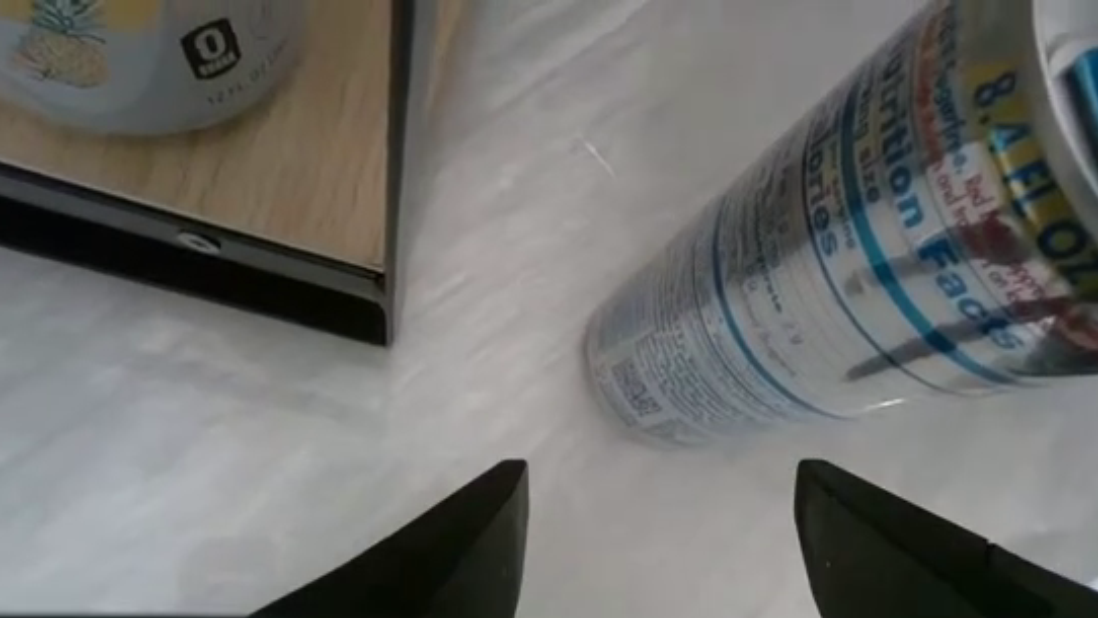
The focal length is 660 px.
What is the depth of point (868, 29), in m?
0.25
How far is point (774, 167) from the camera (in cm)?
10.6
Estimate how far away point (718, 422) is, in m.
0.14
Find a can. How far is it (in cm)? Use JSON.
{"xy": [969, 244], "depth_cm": 7.3}
